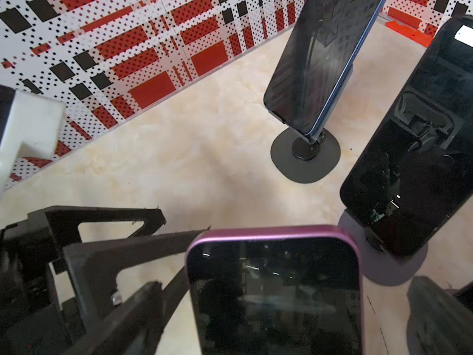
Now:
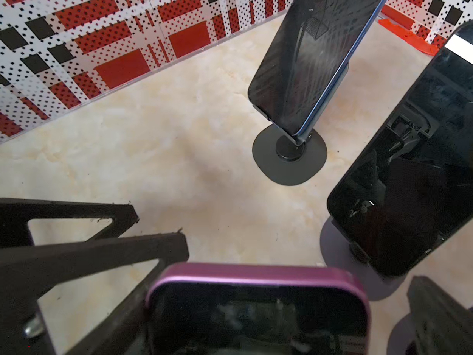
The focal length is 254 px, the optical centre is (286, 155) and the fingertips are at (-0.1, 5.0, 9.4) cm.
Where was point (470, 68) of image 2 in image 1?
[457, 59]
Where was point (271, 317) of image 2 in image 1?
[281, 266]
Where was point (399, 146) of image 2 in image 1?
[401, 135]
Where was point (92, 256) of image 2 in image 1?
[150, 247]
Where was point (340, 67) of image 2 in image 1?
[345, 68]
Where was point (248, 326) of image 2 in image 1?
[264, 274]
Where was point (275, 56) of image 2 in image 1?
[289, 66]
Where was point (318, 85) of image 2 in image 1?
[329, 88]
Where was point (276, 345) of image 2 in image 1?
[288, 288]
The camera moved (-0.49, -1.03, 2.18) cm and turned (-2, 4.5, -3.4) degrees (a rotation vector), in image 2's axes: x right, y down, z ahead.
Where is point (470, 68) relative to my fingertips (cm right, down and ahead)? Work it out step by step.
In image 1: (457, 59)
Lens distortion: small
Corrected for the turn = (457, 59) rotated by (2, -4.5, 3.4) degrees = (437, 63)
Parallax in x = 437 − 470 = -33 px
Pixels from centre = 437 − 286 = 151 px
Depth = (focal length × move right − pixels from centre × move ahead) / parallax = (254 × (-0.49) − 151 × 2.18) / (-33) = (-124.46 − 329.18) / (-33) = -453.64 / (-33) = 13.7 cm
Right of the camera ≈ 9.9 cm
Down from the camera ≈ -4.4 cm
From the fingertips = (right, down, depth) − fingertips = (9.9, -4.4, 13.7) − (-0.1, 5.0, 9.4) = (10.0, -9.4, 4.3) cm
Between the fingers? no
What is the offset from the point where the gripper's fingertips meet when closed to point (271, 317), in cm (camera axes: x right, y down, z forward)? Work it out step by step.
In image 1: (281, 266)
Lens distortion: small
Corrected for the turn = (281, 266) rotated by (2, -4.5, 3.4) degrees = (255, 255)
Parallax in y = 255 − 317 = -62 px
Pixels from centre = 255 − 155 = 100 px
Depth = (focal length × move down − pixels from centre × move ahead) / parallax = (254 × (-1.03) − 100 × 2.18) / (-62) = (-261.62 − 218) / (-62) = -479.62 / (-62) = 7.7 cm
Right of the camera ≈ -0.5 cm
Down from the camera ≈ 4.6 cm
From the fingertips = (right, down, depth) − fingertips = (-0.5, 4.6, 7.7) − (-0.1, 5.0, 9.4) = (-0.4, -0.4, -1.7) cm
Between the fingers? maybe
